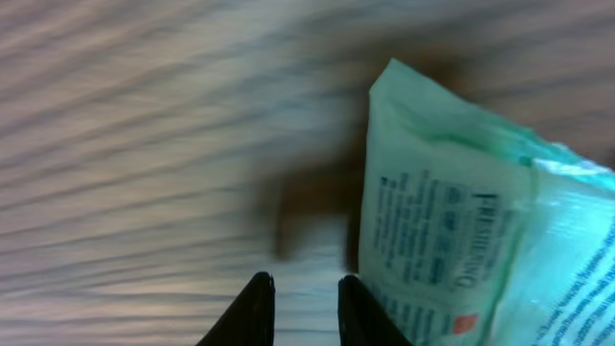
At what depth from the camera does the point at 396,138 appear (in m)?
0.08

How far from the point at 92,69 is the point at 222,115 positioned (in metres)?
0.04

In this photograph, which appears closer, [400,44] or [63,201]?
[400,44]

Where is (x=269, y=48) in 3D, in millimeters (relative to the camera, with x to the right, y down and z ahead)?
(-10, -32, 87)

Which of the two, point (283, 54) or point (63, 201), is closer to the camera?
point (283, 54)

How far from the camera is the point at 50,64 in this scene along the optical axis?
9.7cm

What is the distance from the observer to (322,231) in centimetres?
10.1

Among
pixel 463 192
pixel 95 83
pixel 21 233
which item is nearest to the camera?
pixel 463 192

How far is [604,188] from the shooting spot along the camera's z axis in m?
0.08

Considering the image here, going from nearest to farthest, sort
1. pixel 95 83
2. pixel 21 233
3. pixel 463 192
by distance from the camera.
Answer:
1. pixel 463 192
2. pixel 95 83
3. pixel 21 233

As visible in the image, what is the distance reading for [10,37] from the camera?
0.317ft

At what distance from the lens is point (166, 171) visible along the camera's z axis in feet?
0.34

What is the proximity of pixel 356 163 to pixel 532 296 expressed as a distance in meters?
0.06

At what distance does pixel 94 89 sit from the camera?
98mm

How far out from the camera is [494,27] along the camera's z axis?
0.08 meters

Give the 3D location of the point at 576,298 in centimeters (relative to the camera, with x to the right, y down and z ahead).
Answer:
(6.9, 3.2, 8.8)

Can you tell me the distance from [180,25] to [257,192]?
0.161 ft

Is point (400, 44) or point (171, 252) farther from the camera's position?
point (171, 252)

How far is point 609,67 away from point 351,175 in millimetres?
65

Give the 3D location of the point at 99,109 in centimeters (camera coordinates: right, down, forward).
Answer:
(-6.0, -1.8, 9.9)

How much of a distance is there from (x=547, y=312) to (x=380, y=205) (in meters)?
0.05

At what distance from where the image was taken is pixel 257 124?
9.4 centimetres

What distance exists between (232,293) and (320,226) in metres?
0.04
